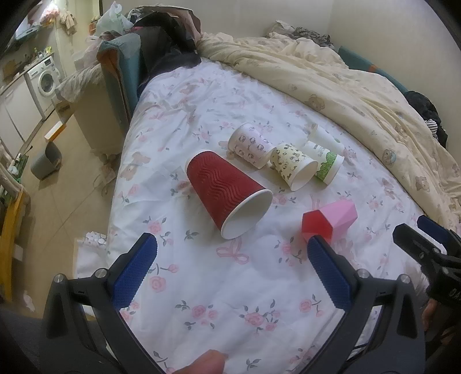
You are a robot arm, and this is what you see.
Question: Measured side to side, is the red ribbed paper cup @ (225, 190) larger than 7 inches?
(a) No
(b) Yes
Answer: (a)

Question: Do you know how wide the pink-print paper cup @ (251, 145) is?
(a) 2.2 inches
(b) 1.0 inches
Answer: (a)

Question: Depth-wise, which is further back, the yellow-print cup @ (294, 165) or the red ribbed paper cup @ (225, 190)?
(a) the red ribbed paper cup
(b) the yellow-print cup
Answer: (b)

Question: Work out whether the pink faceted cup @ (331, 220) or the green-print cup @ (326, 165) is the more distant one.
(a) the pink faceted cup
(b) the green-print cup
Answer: (b)

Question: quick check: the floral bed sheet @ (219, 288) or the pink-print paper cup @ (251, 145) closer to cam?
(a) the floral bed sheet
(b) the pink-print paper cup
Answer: (a)

